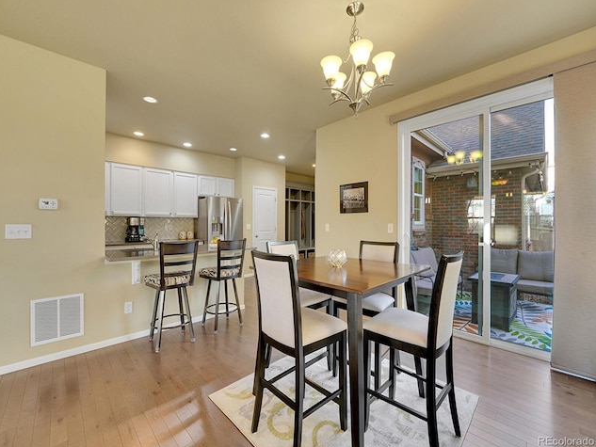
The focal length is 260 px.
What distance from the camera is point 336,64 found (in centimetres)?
184

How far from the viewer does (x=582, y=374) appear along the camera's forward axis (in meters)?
2.09

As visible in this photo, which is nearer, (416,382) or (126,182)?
(416,382)

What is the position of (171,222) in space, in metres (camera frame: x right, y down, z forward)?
(-2.61, -0.02, 5.36)

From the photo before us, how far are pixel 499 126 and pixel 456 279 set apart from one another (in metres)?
2.09

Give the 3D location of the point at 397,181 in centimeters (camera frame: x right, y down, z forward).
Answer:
(126, -53, 327)

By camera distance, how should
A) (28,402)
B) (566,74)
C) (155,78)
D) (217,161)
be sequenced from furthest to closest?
(217,161)
(155,78)
(566,74)
(28,402)

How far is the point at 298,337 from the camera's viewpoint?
136 centimetres

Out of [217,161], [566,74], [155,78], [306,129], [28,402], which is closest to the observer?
[28,402]

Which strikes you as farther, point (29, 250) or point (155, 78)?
point (155, 78)

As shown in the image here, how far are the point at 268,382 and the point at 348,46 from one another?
269cm

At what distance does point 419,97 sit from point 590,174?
1755 mm

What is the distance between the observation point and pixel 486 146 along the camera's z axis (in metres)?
2.70

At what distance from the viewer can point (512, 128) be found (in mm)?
2593

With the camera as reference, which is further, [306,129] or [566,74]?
[306,129]

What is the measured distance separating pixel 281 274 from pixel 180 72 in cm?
254

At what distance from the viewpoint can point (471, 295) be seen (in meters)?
2.87

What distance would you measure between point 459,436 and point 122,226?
5397 millimetres

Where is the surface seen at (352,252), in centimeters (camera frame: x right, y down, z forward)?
(80, 43, 381)

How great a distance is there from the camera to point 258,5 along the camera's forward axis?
1848mm

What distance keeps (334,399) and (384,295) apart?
0.98 m

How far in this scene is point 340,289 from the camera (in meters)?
1.38

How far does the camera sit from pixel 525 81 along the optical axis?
234 centimetres
